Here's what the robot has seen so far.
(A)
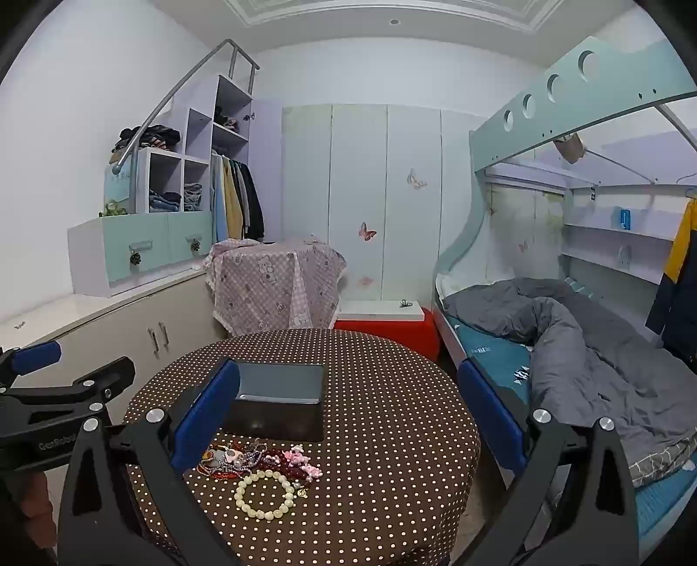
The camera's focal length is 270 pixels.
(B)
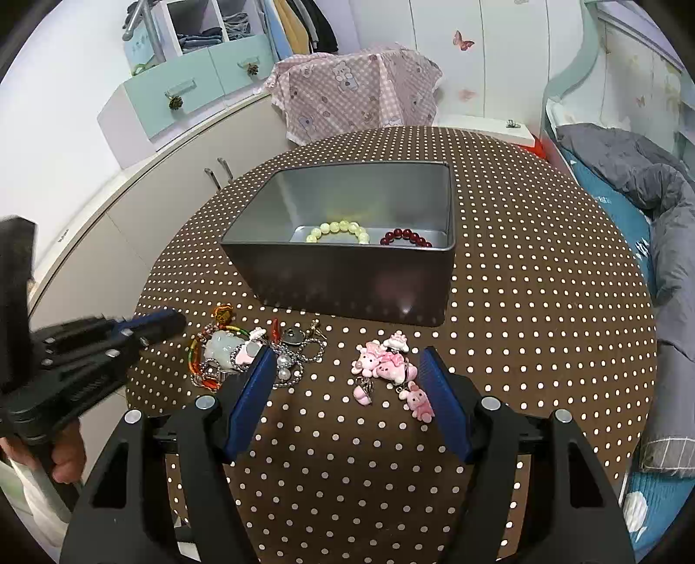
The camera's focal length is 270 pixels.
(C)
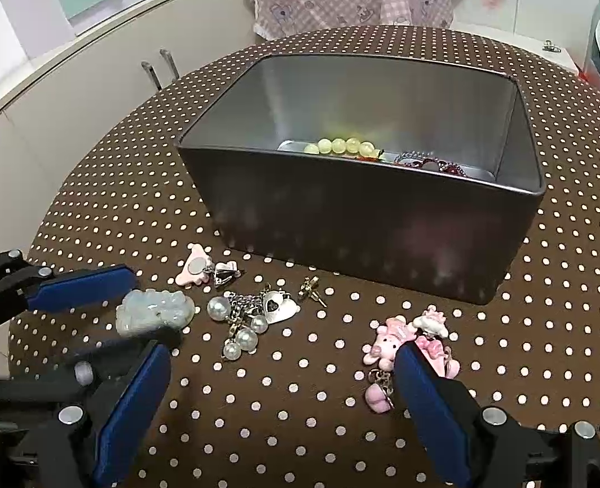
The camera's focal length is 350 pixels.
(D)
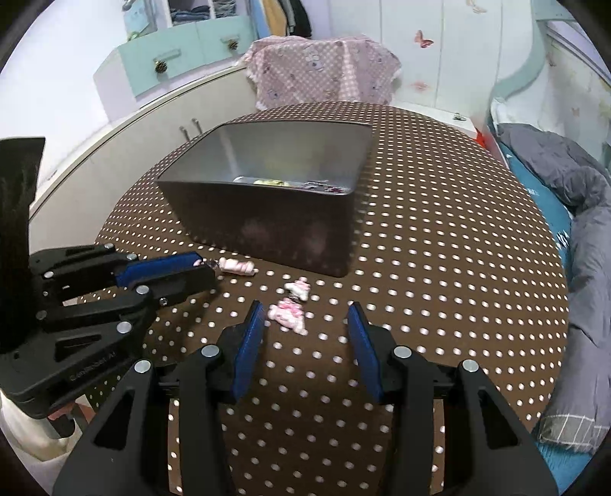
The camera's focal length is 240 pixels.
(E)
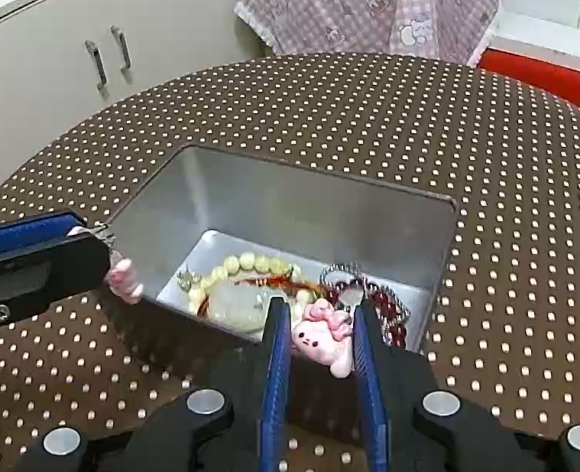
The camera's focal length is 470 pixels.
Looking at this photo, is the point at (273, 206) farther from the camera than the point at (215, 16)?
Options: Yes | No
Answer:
No
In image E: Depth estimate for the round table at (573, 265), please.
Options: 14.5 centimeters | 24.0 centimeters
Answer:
24.0 centimeters
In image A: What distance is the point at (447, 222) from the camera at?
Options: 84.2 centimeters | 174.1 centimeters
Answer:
174.1 centimeters
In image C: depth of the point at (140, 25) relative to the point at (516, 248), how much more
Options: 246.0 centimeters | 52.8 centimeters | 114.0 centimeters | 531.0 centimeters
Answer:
52.8 centimeters
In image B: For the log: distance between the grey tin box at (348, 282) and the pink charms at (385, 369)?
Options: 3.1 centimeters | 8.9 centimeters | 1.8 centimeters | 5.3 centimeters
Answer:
5.3 centimeters
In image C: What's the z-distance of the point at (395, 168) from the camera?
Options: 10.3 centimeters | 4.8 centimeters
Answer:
10.3 centimeters
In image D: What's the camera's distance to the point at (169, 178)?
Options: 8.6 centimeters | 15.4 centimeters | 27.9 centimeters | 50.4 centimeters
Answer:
15.4 centimeters
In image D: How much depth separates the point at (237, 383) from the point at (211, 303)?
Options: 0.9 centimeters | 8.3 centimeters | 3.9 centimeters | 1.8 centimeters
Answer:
8.3 centimeters
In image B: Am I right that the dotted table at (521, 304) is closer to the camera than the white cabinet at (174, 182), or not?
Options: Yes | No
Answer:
Yes
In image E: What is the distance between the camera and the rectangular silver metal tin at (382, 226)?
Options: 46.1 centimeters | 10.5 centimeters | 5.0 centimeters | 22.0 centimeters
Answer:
22.0 centimeters
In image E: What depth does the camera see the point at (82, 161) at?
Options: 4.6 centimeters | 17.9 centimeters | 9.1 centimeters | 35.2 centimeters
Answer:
35.2 centimeters
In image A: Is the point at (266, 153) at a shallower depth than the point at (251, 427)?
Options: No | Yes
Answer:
No
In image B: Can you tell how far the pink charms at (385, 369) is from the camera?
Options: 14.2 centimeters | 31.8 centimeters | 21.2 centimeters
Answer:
14.2 centimeters
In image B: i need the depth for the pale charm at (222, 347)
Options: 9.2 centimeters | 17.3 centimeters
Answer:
17.3 centimeters
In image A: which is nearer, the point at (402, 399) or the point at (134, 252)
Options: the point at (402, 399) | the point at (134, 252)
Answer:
the point at (402, 399)
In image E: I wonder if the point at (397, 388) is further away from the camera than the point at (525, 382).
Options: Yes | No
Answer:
No
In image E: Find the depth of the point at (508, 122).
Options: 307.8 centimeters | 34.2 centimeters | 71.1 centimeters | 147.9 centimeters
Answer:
34.2 centimeters
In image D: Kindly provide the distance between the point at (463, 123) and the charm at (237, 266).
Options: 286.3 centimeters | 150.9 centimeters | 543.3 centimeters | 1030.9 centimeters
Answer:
150.9 centimeters
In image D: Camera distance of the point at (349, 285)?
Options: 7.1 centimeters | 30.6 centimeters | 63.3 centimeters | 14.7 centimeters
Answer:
14.7 centimeters
